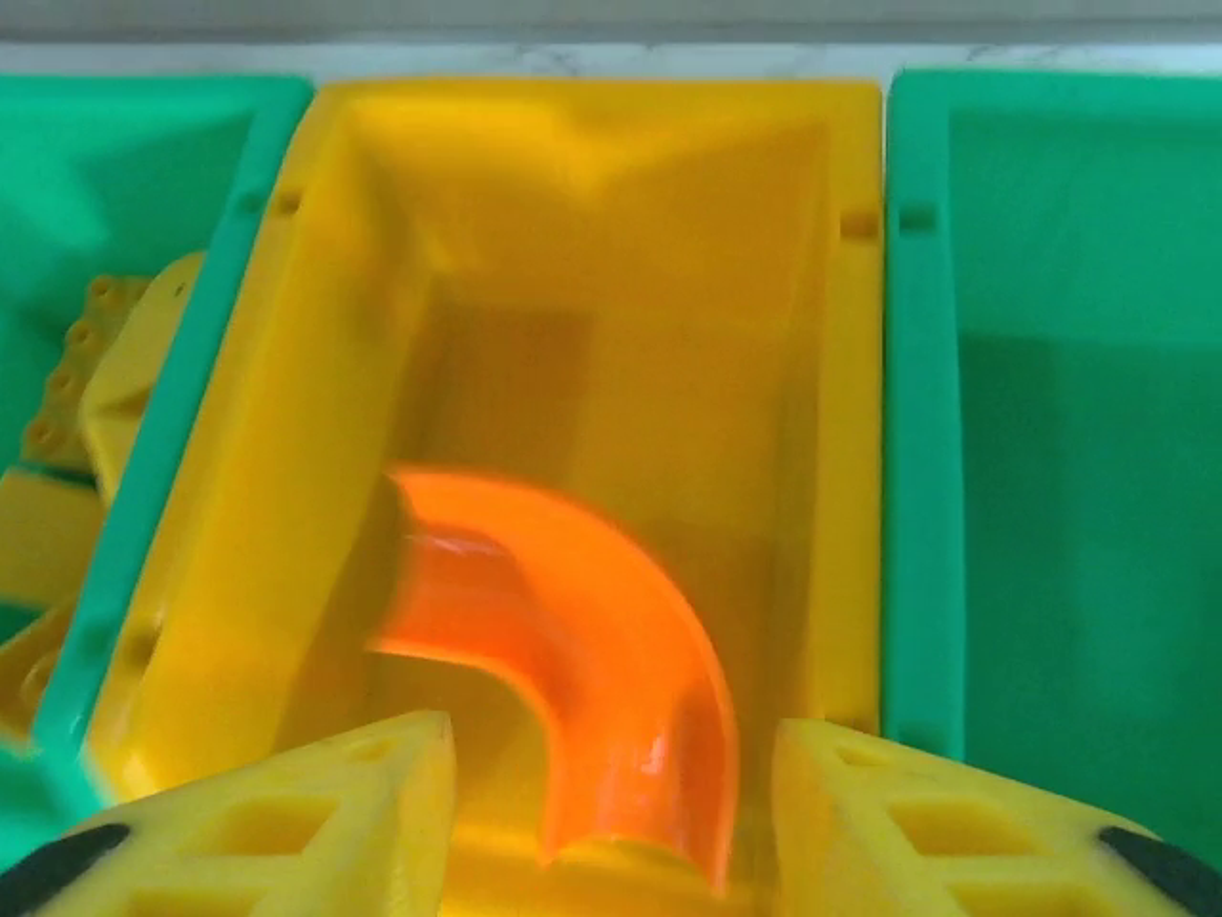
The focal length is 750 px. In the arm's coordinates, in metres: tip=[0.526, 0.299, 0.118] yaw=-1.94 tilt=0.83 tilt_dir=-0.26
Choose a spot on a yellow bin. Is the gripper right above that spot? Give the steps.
Yellow bin: at (573, 100)
Going straight down, the gripper lands at: (650, 762)
Gap right in the picture ≈ -0.010 m
Gap up in the picture ≈ 0.126 m
Picture right, in the arm's axes = (cos(yaw), sin(yaw)) = (cos(-1.94), sin(-1.94)) = (-0.361, -0.933)
Picture up, in the arm's axes = (-sin(yaw), cos(yaw)) = (0.933, -0.361)
Move = gap right * picture right + gap up * picture up = -0.010 * (-0.361, -0.933) + 0.126 * (0.933, -0.361) = (0.121, -0.036) m
New position = tip + move = (0.526, 0.299) + (0.121, -0.036) = (0.647, 0.263) m
Length of the move = sqrt(0.121^2 + (-0.036)^2) = 0.126 m
Lined up (within 0.02 m)? 0.126 >= 0.02, so no
